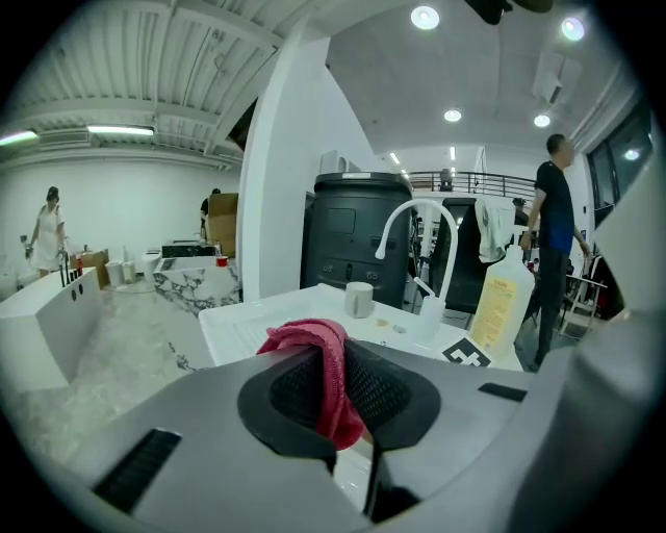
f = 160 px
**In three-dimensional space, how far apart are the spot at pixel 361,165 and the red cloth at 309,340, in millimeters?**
Approximately 3407 mm

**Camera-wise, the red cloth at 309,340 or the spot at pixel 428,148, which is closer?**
The red cloth at 309,340

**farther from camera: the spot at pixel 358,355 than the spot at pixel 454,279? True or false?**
False

